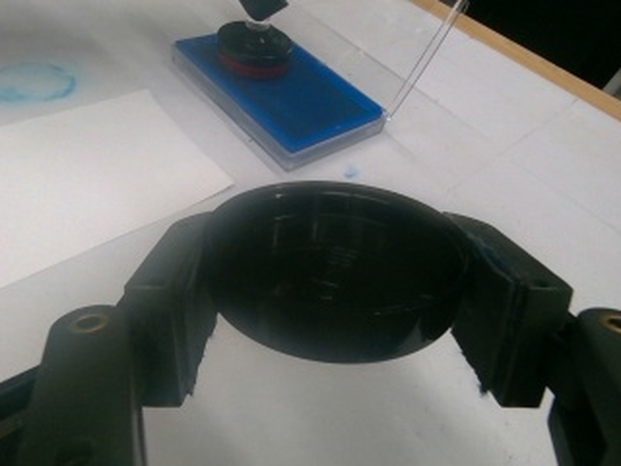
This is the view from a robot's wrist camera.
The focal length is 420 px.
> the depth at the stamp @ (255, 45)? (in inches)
10.8 inches
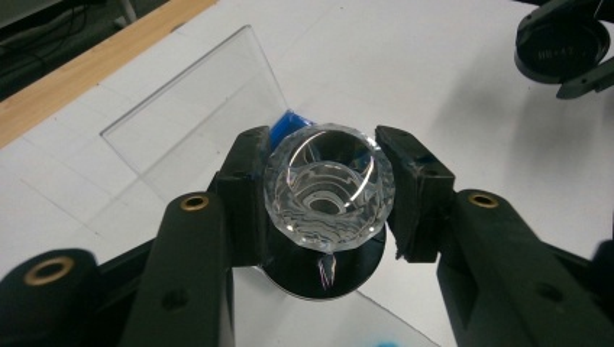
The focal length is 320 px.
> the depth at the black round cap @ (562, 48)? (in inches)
8.7 inches
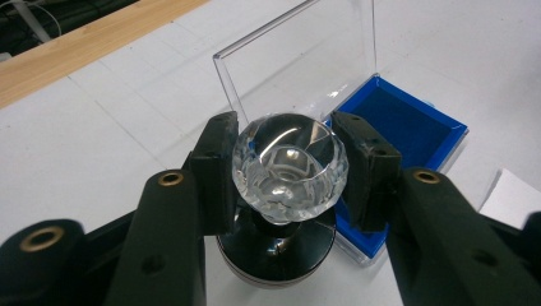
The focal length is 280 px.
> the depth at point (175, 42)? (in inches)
11.3 inches
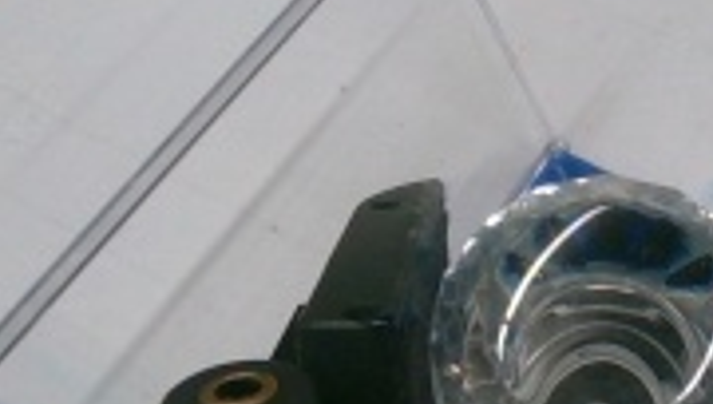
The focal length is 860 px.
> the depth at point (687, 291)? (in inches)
3.6 inches
